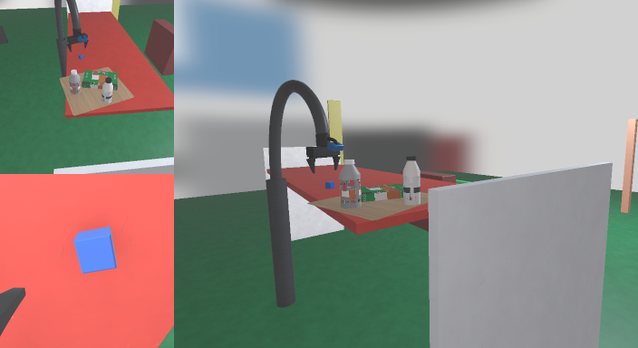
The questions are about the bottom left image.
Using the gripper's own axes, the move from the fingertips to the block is 1.7 centimeters to the left, 0.8 centimeters up and 4.4 centimeters forward.
